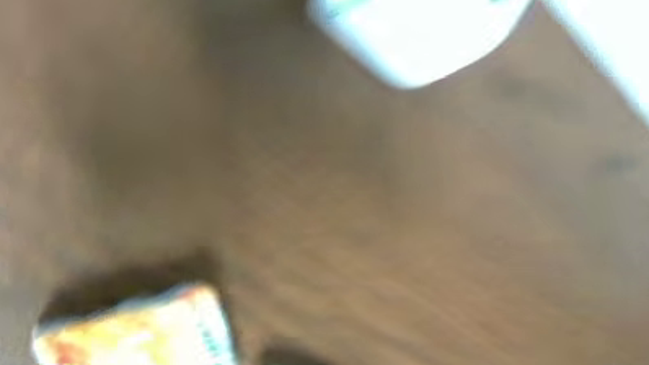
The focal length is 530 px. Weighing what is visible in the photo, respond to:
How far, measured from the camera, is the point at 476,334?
0.319 m

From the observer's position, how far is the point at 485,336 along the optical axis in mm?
324

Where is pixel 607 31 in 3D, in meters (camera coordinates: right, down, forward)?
(0.211, -0.112, 0.398)

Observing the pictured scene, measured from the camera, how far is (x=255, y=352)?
0.246 m

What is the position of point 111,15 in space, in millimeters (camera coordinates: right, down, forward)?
(-88, -69, 224)

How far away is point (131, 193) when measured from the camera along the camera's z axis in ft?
0.732

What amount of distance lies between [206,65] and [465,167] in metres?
0.166

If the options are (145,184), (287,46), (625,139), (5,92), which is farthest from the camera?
(625,139)

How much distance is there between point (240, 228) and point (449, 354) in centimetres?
15.1

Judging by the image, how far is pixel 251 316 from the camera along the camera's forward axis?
0.246m

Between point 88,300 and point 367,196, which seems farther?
point 367,196

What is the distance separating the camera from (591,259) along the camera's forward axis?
1.263ft

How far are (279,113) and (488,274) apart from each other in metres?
0.168

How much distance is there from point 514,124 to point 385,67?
4.22 inches

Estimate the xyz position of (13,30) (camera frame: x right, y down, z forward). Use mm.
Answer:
(-119, -58, 205)

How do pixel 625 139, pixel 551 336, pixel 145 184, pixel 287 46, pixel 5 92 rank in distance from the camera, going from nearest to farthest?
pixel 5 92 < pixel 145 184 < pixel 287 46 < pixel 551 336 < pixel 625 139

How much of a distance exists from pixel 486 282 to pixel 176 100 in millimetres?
213

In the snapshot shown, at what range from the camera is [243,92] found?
25.3 centimetres

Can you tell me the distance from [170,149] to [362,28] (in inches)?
4.81

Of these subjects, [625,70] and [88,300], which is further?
[625,70]

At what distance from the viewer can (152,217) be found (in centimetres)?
22.7

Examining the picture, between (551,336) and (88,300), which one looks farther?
(551,336)

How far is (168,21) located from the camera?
0.237 meters
